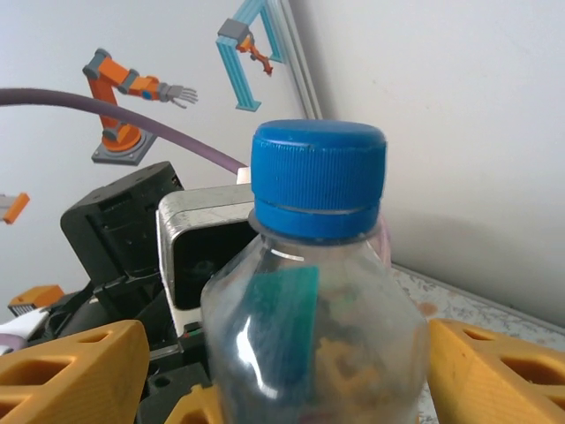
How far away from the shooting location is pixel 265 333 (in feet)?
0.252

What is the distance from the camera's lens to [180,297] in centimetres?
13.4

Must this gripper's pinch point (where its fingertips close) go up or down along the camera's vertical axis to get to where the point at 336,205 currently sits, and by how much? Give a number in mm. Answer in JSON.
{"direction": "up", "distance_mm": 35}

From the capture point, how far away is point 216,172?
2.415 ft

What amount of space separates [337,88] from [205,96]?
1.011 feet

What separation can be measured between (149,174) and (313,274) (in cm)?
15.1

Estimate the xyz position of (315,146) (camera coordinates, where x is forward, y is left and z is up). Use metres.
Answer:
(0.069, -0.006, 0.013)

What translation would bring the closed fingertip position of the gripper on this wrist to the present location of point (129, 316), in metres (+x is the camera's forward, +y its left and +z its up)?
(0.121, 0.096, -0.031)

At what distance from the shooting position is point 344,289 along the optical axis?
0.078 metres

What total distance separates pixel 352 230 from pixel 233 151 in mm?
697

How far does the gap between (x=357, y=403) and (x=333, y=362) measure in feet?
0.033

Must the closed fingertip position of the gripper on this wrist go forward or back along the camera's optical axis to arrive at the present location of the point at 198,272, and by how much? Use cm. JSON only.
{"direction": "forward", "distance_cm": 3.6}

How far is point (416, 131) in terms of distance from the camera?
0.685 m

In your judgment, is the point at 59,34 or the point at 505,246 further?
the point at 505,246

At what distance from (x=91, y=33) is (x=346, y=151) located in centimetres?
66.6

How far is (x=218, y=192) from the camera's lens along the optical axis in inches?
5.28

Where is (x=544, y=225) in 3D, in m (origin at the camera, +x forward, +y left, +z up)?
(0.565, -0.428, -0.024)

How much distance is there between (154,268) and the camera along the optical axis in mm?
200

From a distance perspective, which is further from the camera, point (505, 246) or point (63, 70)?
point (505, 246)

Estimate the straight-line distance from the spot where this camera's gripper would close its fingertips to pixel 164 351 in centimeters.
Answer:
7.6

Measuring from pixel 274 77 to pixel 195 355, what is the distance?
71.8cm

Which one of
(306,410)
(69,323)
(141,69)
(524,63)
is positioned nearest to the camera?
(306,410)

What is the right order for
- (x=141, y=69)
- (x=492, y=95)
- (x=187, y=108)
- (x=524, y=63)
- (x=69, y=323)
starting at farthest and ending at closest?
(x=187, y=108) > (x=141, y=69) > (x=492, y=95) > (x=524, y=63) > (x=69, y=323)

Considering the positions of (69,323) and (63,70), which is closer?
(69,323)

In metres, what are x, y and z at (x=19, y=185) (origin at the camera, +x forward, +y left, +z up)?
(0.559, 0.428, 0.042)

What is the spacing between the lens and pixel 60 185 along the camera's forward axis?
23.17 inches

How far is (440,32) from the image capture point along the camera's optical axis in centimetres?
55.7
